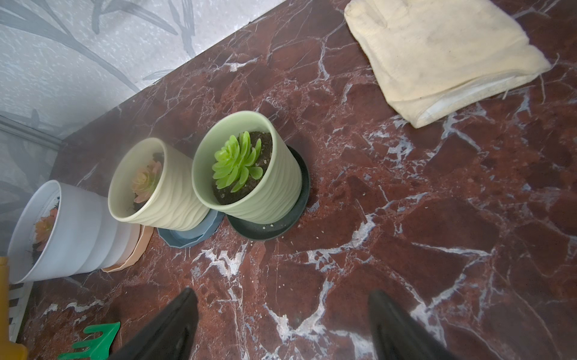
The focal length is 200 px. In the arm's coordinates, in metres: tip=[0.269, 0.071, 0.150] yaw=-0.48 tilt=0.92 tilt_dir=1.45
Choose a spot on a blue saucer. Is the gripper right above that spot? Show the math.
Blue saucer: pixel (177, 239)
Going straight down, the gripper lands at: (338, 281)
Offset right in the picture ≈ -0.238 m
Offset up in the picture ≈ 0.048 m
Picture right, in the arm's axes = (cos(yaw), sin(yaw)) = (cos(-0.48), sin(-0.48)) = (0.887, -0.462)
Picture up, in the arm's axes = (-sin(yaw), cos(yaw)) = (0.462, 0.887)
Move = offset right × picture right + offset up × picture up = -0.238 × (0.887, -0.462) + 0.048 × (0.462, 0.887) = (-0.189, 0.153) m
Target = tip + move = (0.269, 0.071) + (-0.189, 0.153) = (0.080, 0.224) m
Distance to move = √((-0.189)² + 0.153²) = 0.243 m
Lined up (within 0.02 m)? 0.243 ≥ 0.02, so no
